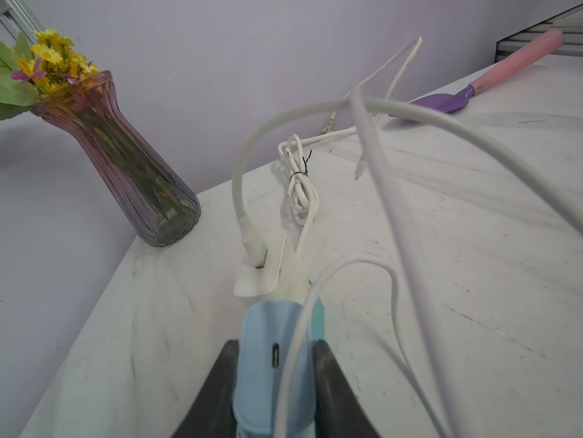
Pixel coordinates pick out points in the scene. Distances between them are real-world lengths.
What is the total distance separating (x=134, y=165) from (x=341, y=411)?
35.9cm

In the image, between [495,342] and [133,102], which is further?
[133,102]

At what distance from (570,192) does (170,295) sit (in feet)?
1.257

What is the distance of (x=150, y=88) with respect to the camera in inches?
16.92

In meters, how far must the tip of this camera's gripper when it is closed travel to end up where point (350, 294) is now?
0.121

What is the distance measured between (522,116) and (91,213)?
1.989 feet

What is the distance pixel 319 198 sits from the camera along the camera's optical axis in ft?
1.033

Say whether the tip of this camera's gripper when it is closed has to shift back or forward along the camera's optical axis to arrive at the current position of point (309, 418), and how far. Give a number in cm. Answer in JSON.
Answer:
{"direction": "back", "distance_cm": 2.6}

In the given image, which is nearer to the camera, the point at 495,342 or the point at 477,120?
the point at 495,342

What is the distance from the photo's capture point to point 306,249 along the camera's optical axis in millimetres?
259

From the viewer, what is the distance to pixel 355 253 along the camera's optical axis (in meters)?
0.233

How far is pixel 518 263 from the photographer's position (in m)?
0.177

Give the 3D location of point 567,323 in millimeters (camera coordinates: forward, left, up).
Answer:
(146, -154, -55)

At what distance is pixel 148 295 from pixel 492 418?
32.7 centimetres

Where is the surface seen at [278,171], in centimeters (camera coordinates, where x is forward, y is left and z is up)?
(41.3, 2.3, 7.5)

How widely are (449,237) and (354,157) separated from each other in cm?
18.2

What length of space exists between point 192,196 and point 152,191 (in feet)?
0.204

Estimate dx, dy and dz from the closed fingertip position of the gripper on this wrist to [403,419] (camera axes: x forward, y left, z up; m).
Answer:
(0.045, -0.067, -0.054)

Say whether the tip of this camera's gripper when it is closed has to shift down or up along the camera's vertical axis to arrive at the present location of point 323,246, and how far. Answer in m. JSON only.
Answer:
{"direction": "up", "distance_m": 0.023}

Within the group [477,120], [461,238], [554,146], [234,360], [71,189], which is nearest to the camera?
[234,360]

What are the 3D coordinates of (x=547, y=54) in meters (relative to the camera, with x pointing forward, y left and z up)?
(0.366, -0.364, 0.219)

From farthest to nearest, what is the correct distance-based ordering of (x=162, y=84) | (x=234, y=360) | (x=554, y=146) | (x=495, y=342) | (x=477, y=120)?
(x=162, y=84)
(x=477, y=120)
(x=554, y=146)
(x=495, y=342)
(x=234, y=360)

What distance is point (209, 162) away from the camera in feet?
1.690

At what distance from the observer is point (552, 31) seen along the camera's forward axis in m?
0.325

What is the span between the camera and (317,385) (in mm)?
77

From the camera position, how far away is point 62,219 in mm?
339
